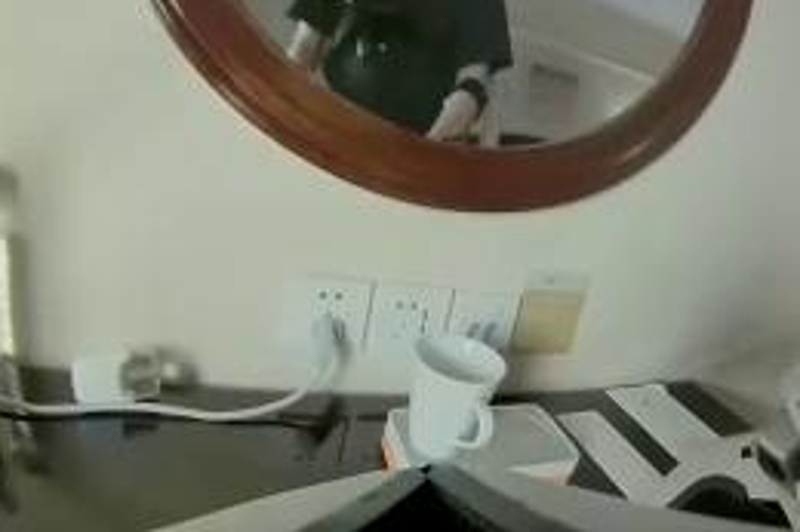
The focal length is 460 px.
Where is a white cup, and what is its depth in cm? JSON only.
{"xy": [447, 428], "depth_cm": 38.5}
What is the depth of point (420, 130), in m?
0.47
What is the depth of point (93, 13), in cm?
36.2
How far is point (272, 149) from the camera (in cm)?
44.6
